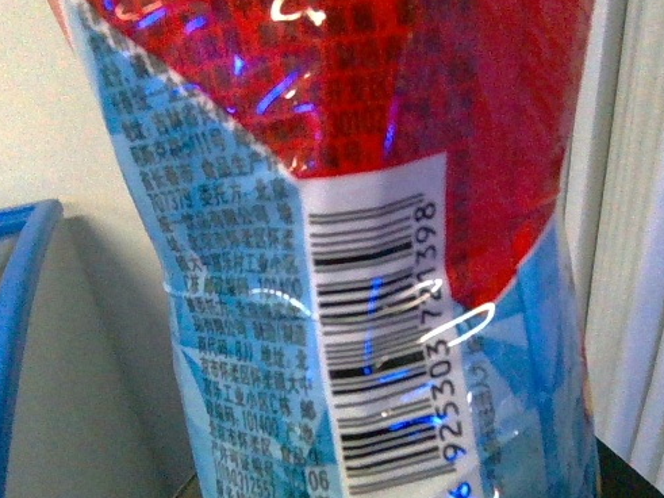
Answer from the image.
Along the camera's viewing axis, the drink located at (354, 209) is 6 centimeters out.
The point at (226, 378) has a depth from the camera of 7 centimeters.
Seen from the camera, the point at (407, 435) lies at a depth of 6 centimeters.
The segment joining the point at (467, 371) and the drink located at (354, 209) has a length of 2 centimeters.
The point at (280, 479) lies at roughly 6 centimeters from the camera.
